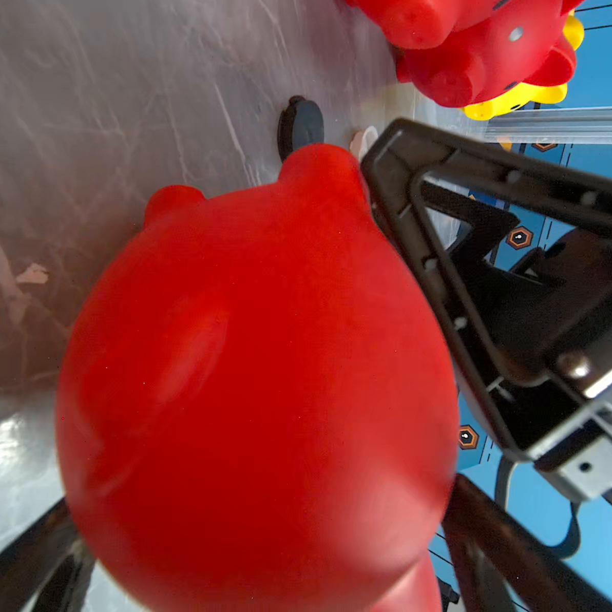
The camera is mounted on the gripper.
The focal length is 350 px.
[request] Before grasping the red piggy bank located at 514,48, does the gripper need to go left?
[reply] no
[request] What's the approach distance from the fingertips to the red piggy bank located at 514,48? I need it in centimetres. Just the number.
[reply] 17.8
